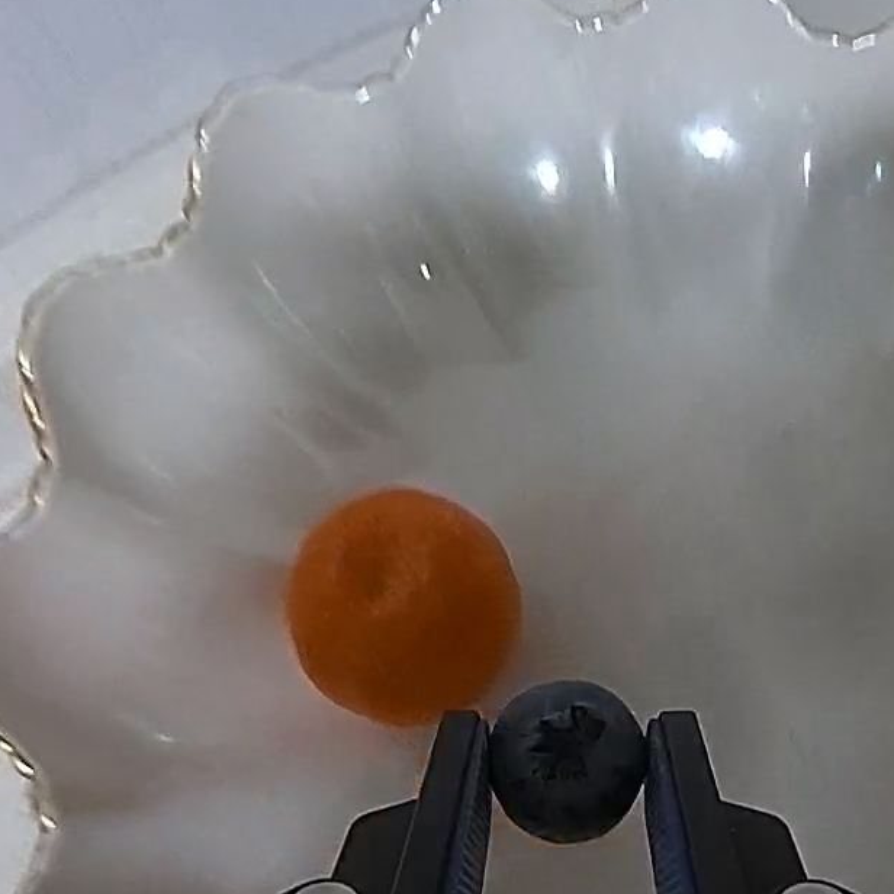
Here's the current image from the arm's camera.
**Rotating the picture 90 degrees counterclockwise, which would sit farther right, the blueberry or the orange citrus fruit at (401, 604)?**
the blueberry

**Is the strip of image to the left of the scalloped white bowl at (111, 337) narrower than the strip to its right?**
yes

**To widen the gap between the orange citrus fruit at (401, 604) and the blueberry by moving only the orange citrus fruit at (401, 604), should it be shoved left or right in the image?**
left

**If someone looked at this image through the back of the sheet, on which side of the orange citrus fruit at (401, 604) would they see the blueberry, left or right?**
left

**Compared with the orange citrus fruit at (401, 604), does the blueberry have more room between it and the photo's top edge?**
yes

